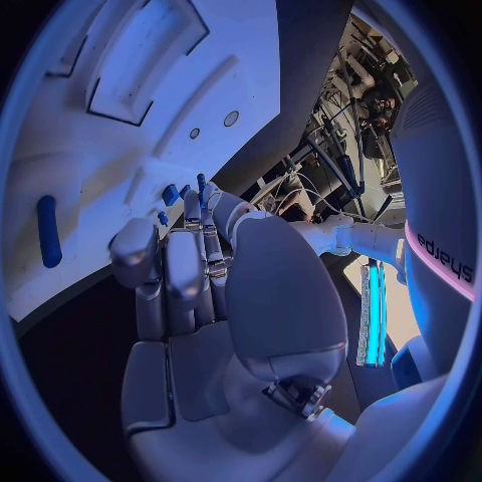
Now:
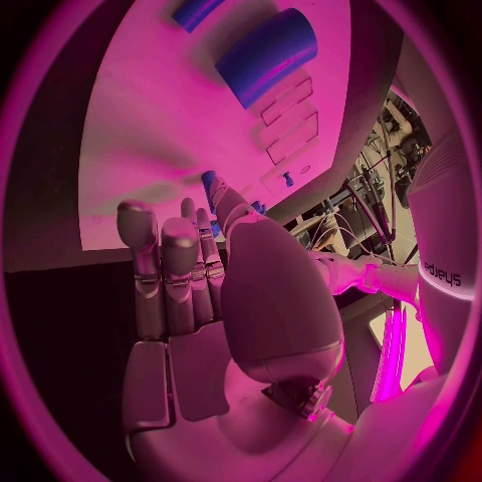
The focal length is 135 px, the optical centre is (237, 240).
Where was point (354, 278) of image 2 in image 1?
[327, 243]
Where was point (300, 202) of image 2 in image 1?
[249, 166]
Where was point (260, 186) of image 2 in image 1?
[160, 163]
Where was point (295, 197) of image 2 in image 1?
[238, 161]
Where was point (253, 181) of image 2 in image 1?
[142, 161]
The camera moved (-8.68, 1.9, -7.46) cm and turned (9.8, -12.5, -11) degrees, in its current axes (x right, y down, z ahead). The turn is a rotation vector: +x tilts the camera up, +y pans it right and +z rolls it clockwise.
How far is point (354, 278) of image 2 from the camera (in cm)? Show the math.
Match in image 1: (327, 243)
Lens distortion: too large to triangulate
Estimated depth ~ 36.2 cm
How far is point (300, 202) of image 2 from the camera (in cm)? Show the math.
Match in image 1: (249, 166)
Lens distortion: too large to triangulate
Estimated depth ~ 46.8 cm
